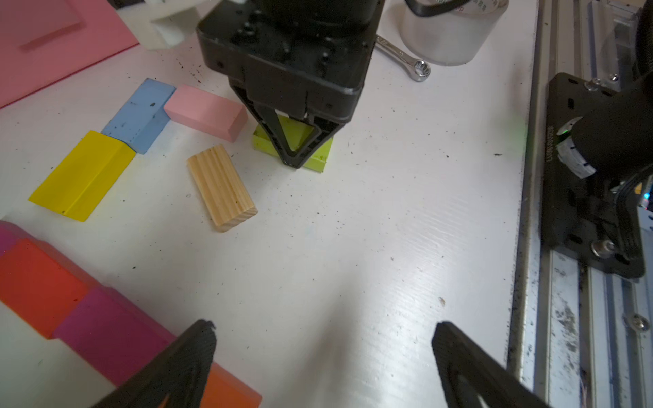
**Which is nearer to the camera, would you say: the spot at pixel column 467, row 164 or the spot at pixel column 110, row 371?**
The spot at pixel column 110, row 371.

**Of the spot at pixel column 153, row 33 and the spot at pixel column 486, row 54, which sits deeper in the scene?**
The spot at pixel column 486, row 54.

**how far is it the spot at pixel column 197, row 184 to the spot at pixel column 501, row 61**
340 mm.

**Say the depth of the spot at pixel column 392, row 221.**
181 mm.

**If you stretched a string from the spot at pixel column 153, row 33 straight to the spot at pixel column 392, row 221, how long would it be?**
174 mm.

**The spot at pixel column 197, row 184 is how far from the camera?**
166 mm.

**What's the depth to the spot at pixel column 501, row 61?**
261 mm.

